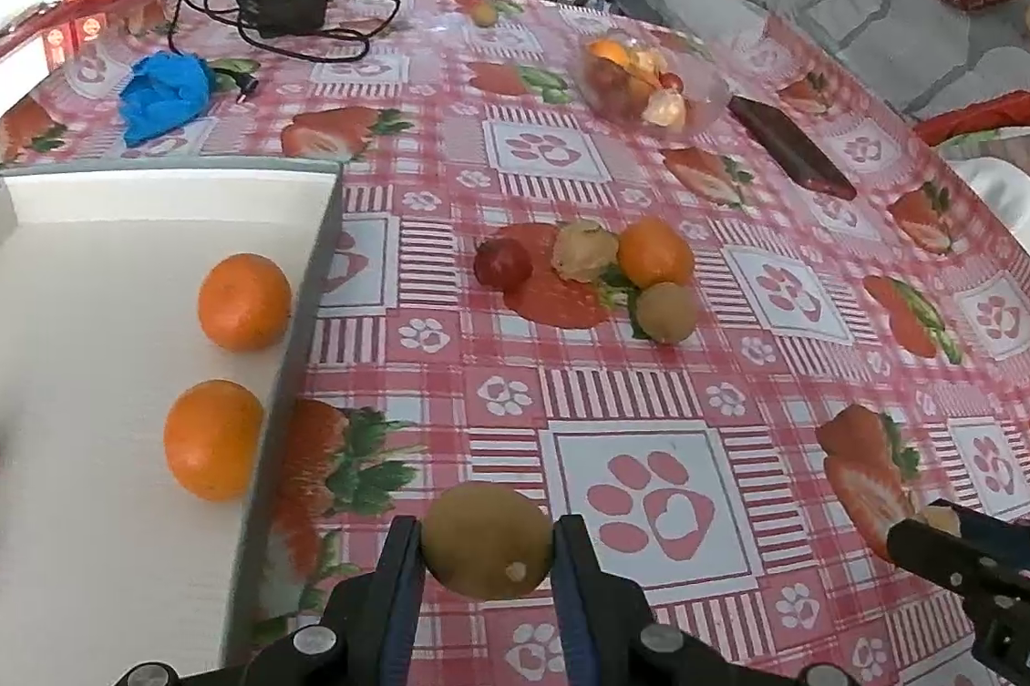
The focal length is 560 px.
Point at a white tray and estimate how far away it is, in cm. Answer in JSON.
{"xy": [44, 337], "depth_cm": 18.6}
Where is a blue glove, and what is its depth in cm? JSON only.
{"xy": [164, 93], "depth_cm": 31.3}
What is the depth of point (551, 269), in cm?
25.7
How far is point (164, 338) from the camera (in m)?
0.196
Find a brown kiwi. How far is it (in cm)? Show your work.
Pixel: (488, 542)
Edges: (419, 542), (551, 542)
Apparent size = 551 - 419 = 132 px
Real size ≈ 2.7 cm
Distance from the camera = focal length * real size / apparent size = 560 * 2.7 / 132 = 11.5 cm
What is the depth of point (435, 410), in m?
0.199
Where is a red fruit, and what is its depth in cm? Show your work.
Pixel: (501, 261)
Edges: (474, 254), (532, 273)
Apparent size = sqrt((532 - 474)^2 + (273 - 254)^2) = 61 px
Real size ≈ 2.6 cm
Distance from the camera = focal length * real size / apparent size = 560 * 2.6 / 61 = 23.9 cm
